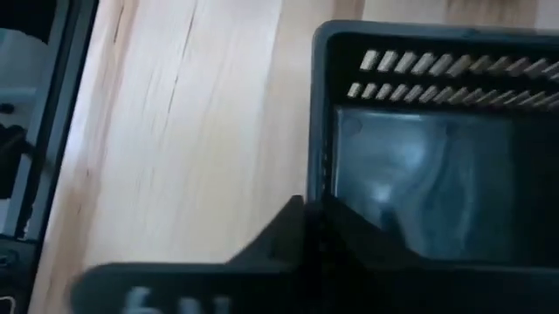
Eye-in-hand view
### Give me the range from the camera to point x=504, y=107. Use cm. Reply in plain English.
The range from the camera to point x=504, y=107 is 13.2 cm.

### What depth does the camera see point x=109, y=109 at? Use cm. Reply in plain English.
Point x=109, y=109 is at a depth of 15.4 cm.

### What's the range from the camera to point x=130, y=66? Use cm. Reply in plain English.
In camera coordinates, point x=130, y=66 has a depth of 15.5 cm.

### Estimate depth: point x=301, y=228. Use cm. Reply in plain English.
In this image, the depth of point x=301, y=228 is roughly 7.6 cm.

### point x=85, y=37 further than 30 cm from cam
no

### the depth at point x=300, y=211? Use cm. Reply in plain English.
The distance from the camera to point x=300, y=211 is 8.8 cm.

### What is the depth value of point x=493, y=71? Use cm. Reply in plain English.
From where the picture was taken, point x=493, y=71 is about 10.5 cm away.

